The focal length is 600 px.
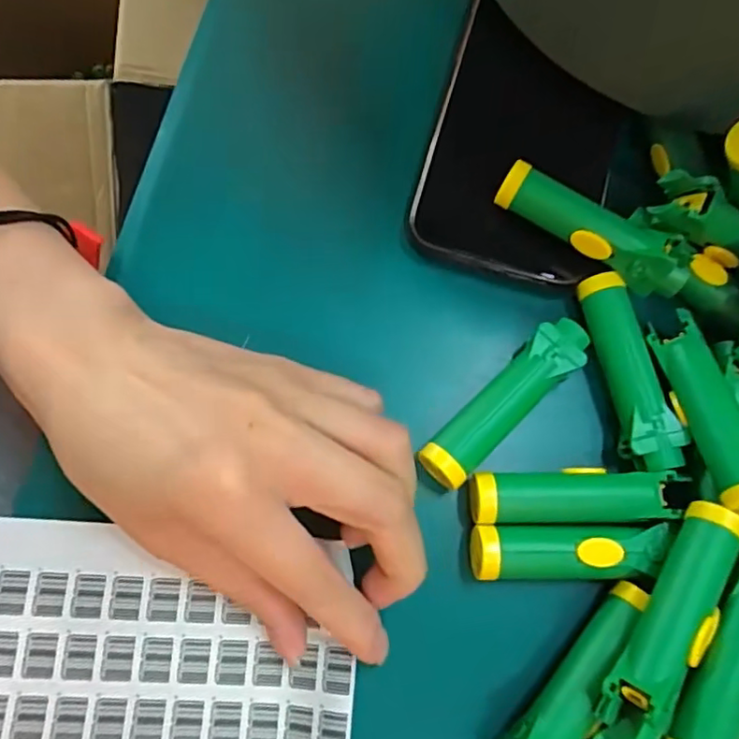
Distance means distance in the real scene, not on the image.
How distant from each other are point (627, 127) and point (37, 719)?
1.089 ft

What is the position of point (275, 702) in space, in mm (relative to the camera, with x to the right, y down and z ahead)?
(-33, 118, 213)

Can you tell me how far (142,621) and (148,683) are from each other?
0.021m

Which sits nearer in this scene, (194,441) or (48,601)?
(194,441)

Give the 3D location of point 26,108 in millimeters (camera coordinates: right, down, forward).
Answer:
(-298, -228, 525)

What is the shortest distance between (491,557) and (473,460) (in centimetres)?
3.7

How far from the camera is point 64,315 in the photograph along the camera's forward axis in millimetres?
207

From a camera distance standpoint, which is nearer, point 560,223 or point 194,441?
point 194,441

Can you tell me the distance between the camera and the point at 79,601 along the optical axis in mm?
213

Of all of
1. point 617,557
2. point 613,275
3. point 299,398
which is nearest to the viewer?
point 299,398

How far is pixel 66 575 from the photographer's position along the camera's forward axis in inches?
8.45

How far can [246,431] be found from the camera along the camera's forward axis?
177 millimetres

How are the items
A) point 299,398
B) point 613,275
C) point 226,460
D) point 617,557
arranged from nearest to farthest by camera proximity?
1. point 226,460
2. point 299,398
3. point 617,557
4. point 613,275

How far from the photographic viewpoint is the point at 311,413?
19.2cm

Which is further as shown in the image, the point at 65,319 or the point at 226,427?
the point at 65,319

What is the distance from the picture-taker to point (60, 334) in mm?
201

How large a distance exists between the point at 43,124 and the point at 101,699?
501mm

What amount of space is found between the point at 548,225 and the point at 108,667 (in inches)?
9.26

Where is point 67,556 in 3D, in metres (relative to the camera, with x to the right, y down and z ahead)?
(-0.108, 0.067, 0.216)

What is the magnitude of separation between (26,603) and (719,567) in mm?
237

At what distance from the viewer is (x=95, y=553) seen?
217 millimetres

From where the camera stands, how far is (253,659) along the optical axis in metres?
0.217

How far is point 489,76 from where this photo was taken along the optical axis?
0.280m
